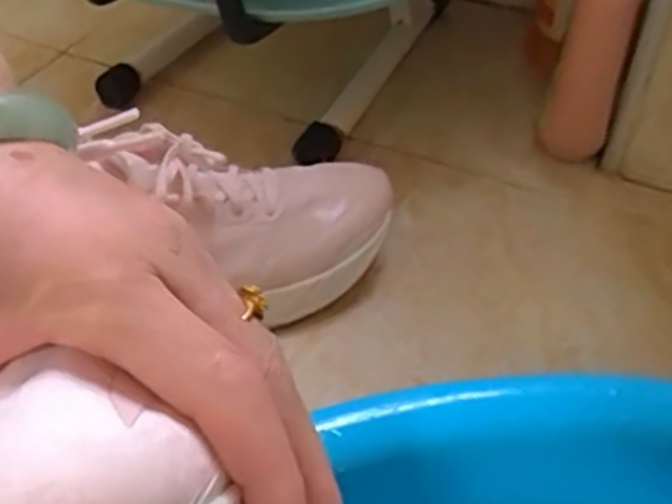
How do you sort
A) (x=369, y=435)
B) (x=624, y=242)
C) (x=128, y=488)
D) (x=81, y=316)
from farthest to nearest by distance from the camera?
(x=624, y=242) > (x=369, y=435) > (x=81, y=316) > (x=128, y=488)

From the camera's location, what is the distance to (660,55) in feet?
1.906

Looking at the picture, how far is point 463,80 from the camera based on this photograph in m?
0.774

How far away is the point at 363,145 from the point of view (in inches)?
27.30

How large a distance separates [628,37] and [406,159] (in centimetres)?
18.6

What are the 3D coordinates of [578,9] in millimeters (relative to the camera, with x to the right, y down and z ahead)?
(174, -175, 606)

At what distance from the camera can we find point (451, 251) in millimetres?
598

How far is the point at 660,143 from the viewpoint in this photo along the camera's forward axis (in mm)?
619

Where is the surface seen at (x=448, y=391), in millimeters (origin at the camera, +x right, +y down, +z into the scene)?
(39, 48, 290)

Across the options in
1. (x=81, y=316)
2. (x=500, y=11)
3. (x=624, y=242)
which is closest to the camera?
(x=81, y=316)

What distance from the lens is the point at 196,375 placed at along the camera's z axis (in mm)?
182

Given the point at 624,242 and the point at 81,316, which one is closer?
the point at 81,316

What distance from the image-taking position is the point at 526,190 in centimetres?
65.0

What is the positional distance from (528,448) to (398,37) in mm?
575

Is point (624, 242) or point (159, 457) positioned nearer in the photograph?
point (159, 457)

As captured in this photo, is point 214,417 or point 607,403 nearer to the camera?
point 214,417

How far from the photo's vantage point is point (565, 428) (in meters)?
0.290

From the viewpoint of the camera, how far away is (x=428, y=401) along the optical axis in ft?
0.944

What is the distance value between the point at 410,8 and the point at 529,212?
263 millimetres

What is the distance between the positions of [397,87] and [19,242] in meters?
0.625

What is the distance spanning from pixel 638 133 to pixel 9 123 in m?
0.517

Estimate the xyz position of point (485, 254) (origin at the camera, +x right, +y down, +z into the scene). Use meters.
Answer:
(0.106, 0.001, 0.598)

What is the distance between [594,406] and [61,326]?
0.189 metres
